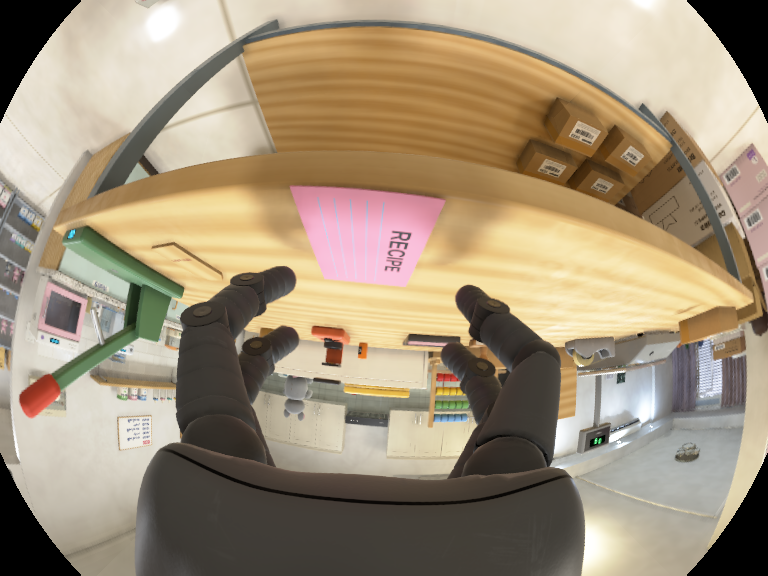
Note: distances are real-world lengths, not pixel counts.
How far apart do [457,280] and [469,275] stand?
0.015 meters

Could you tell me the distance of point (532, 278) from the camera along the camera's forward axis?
0.634 feet

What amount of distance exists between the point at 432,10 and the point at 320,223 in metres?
0.871

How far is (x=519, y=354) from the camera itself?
0.254 ft

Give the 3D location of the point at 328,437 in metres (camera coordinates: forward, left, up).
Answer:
(3.188, 0.815, -2.196)

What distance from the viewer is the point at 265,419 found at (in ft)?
10.552

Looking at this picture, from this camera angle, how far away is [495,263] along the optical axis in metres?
0.175

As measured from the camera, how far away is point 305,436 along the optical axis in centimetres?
317.5

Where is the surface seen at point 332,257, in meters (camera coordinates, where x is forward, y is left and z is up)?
(0.185, 0.039, 0.023)

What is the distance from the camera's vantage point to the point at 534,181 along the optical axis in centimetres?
12.0

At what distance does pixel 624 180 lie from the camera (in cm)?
61.2

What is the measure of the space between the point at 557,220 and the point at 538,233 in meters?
0.017

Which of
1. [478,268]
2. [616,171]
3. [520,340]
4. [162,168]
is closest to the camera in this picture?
[520,340]

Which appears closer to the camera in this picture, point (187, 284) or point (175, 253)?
point (175, 253)

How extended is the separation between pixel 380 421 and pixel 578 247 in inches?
141.08

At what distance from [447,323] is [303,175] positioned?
0.325 m

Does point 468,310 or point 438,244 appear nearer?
point 468,310

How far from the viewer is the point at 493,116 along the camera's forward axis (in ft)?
1.864

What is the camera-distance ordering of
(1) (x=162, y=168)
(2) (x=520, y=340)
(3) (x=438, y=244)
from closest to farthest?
(2) (x=520, y=340)
(3) (x=438, y=244)
(1) (x=162, y=168)

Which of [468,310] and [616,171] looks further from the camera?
[616,171]

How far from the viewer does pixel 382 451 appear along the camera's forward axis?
3.412 metres

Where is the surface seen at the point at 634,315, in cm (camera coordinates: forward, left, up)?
(28.1, -43.6, -4.8)

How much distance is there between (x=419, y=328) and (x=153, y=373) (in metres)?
2.610
